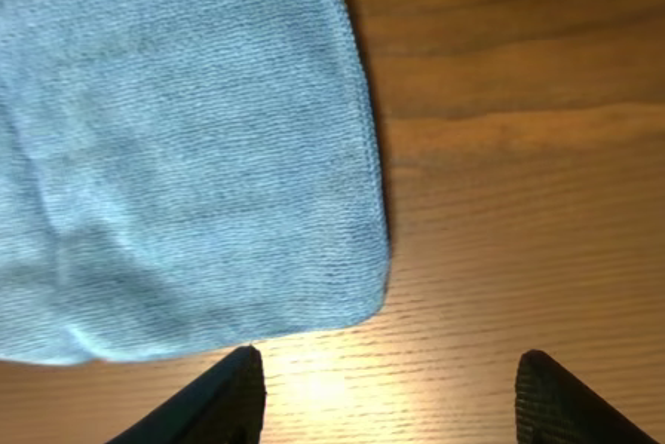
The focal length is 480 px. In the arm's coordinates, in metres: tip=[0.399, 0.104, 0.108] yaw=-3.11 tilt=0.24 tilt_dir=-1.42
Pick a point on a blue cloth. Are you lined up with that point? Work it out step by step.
Blue cloth: at (152, 220)
Spot straight below the gripper: (396, 238)
Gap right in the image ~ -0.108 m
Gap up in the image ~ 0.007 m
Image right, in the arm's axes = (cos(yaw), sin(yaw)) = (cos(-3.11), sin(-3.11)) = (-1.000, -0.032)
Image up, in the arm's axes = (-sin(yaw), cos(yaw)) = (0.032, -1.000)
Move = gap right * image right + gap up * image up = -0.108 * (-1.000, -0.032) + 0.007 * (0.032, -1.000) = (0.108, -0.004) m
New position = tip + move = (0.399, 0.104) + (0.108, -0.004) = (0.507, 0.100) m
Distance to move = sqrt(0.108**2 + (-0.004)**2) = 0.108 m
Lined up (within 0.02 m)? 0.108 >= 0.02, so no
